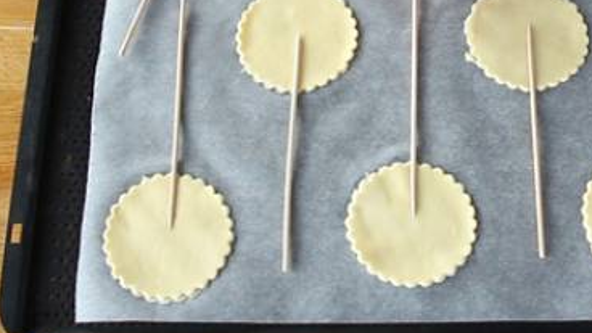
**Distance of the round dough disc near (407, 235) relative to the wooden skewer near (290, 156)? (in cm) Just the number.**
8.2

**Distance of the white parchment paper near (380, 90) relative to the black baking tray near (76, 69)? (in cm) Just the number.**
18.4

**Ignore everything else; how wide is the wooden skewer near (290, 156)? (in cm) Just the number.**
0.4

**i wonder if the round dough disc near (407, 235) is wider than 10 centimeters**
no

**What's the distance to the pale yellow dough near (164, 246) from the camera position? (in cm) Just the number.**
75.2

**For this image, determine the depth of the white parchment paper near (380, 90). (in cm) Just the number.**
79.0

